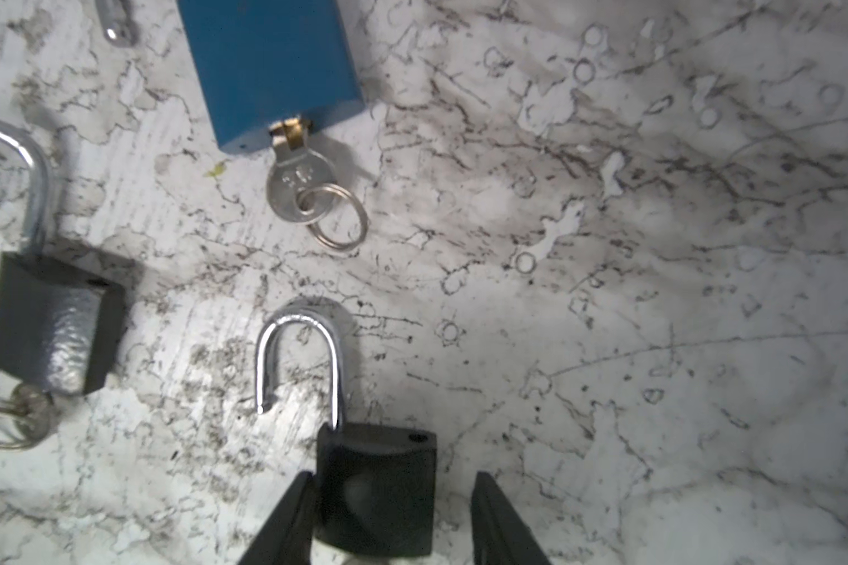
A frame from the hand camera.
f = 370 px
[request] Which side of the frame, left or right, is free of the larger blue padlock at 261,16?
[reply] right
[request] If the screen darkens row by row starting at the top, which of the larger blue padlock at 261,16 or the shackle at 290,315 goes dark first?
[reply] the larger blue padlock
